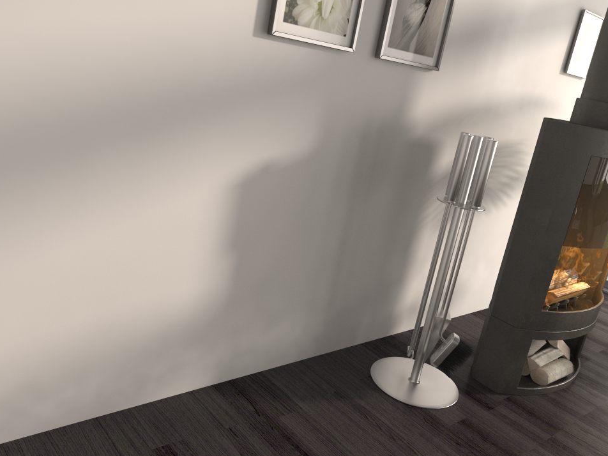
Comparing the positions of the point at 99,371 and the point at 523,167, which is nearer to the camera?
the point at 99,371

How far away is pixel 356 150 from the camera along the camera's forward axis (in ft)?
7.65

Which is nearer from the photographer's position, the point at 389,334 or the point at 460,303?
the point at 389,334

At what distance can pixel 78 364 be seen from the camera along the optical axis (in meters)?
1.85

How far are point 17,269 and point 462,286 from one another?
2411 mm

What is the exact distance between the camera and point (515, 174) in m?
3.24

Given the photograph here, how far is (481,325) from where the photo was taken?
331cm

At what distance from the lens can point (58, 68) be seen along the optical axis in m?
1.50

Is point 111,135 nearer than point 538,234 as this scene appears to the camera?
Yes

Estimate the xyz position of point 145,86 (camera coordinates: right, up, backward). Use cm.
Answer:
(-47, 42, -167)

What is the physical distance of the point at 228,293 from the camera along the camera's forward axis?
2153 millimetres

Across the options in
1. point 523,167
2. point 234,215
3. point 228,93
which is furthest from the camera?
point 523,167

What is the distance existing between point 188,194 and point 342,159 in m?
0.70

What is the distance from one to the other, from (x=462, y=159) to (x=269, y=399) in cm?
120

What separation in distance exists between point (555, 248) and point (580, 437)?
793mm

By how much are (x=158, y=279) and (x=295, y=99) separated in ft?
2.62

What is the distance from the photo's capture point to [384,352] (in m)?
2.78

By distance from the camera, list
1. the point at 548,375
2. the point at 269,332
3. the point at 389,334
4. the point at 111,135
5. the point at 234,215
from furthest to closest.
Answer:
the point at 389,334 > the point at 548,375 > the point at 269,332 > the point at 234,215 > the point at 111,135

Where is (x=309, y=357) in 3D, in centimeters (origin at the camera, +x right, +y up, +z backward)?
(3, -59, -260)

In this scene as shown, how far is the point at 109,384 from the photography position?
1.95 metres

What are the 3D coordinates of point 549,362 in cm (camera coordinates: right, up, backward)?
(123, -67, -285)

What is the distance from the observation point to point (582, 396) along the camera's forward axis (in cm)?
272

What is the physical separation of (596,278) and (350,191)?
155 cm
